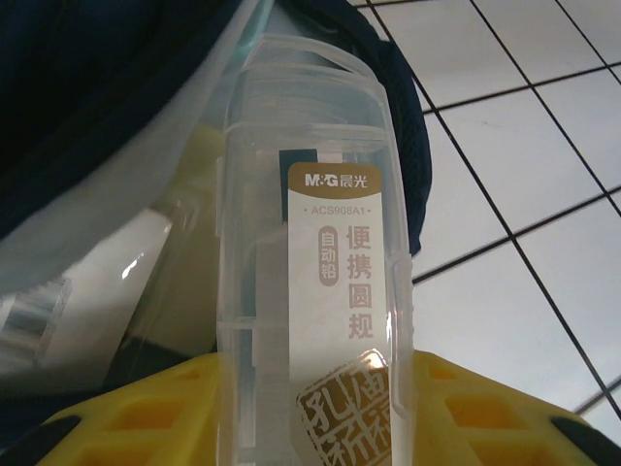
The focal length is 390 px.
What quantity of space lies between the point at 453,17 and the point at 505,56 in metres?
0.05

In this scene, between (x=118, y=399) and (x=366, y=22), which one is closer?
(x=118, y=399)

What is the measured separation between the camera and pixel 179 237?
163 millimetres

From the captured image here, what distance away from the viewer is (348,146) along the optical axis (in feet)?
0.31

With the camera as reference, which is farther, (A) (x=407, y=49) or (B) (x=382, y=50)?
(A) (x=407, y=49)

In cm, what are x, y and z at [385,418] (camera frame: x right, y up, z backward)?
(1.5, -3.6, -7.5)

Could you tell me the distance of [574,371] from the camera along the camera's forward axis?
21.5 cm

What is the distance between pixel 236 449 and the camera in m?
0.07

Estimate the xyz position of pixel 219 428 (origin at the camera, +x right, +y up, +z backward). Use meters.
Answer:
(-0.015, -0.033, -0.064)

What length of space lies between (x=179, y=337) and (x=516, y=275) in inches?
7.62

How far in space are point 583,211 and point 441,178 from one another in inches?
4.28

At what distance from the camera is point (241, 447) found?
7.5 centimetres

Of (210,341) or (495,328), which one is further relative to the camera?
(495,328)

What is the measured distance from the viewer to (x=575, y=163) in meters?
0.28

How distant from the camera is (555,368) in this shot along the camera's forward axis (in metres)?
0.21

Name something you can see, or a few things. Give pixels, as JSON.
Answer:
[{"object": "clear plastic case", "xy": [310, 243]}]

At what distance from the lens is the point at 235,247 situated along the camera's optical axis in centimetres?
8.7

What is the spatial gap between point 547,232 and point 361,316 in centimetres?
22.1
